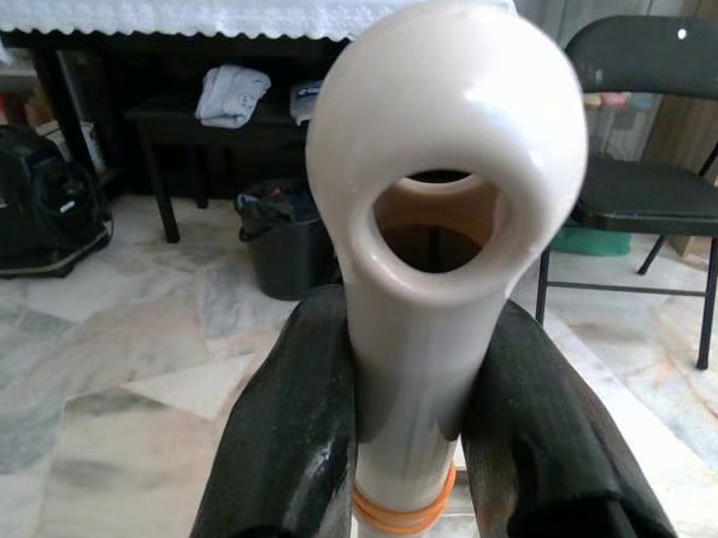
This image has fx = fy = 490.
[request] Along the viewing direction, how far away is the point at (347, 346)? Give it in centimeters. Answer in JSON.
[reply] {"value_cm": 7.7}
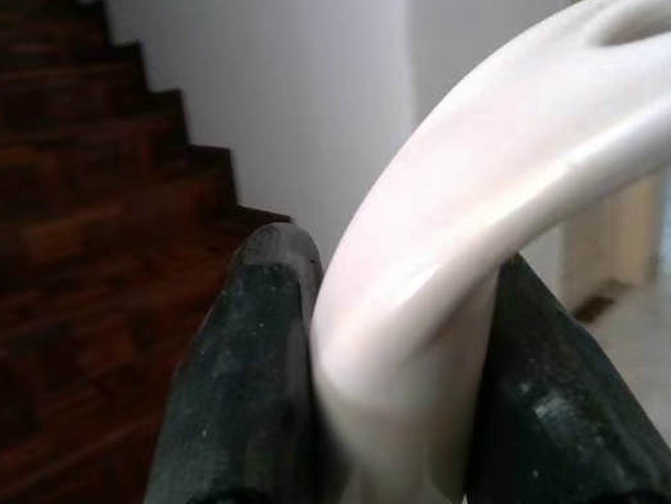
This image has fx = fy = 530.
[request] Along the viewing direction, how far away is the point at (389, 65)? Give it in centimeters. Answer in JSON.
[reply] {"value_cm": 87.1}
